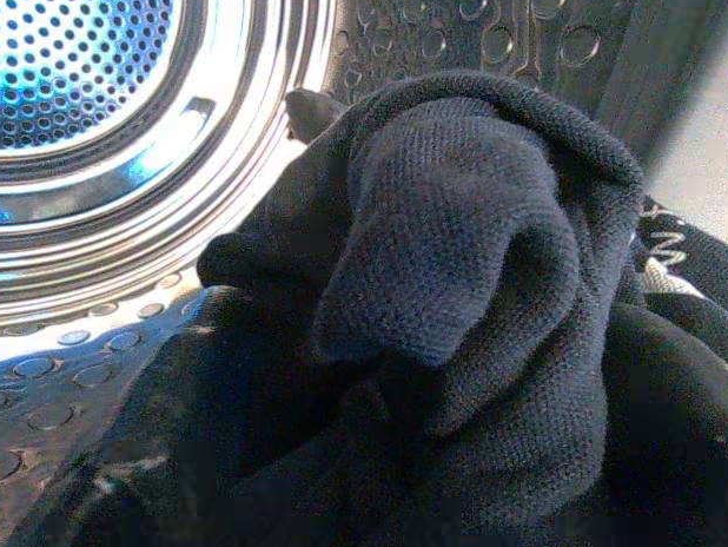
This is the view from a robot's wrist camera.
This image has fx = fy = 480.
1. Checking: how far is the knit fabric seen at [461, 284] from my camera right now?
5.3 cm.
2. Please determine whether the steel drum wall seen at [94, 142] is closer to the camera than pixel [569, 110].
No.
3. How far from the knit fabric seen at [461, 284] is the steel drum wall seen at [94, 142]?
50.2 cm.
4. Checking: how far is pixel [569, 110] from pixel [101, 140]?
49.8 cm.
